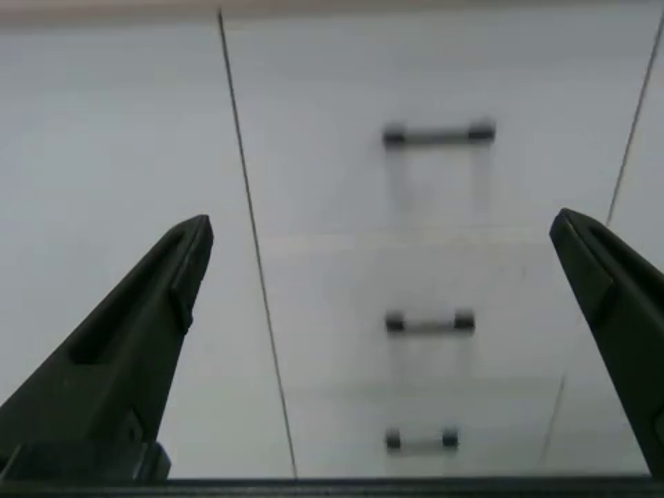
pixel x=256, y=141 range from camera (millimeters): 416
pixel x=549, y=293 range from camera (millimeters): 479
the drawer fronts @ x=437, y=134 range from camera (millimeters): 413
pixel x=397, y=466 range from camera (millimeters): 570
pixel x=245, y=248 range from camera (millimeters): 457
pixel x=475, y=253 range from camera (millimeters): 461
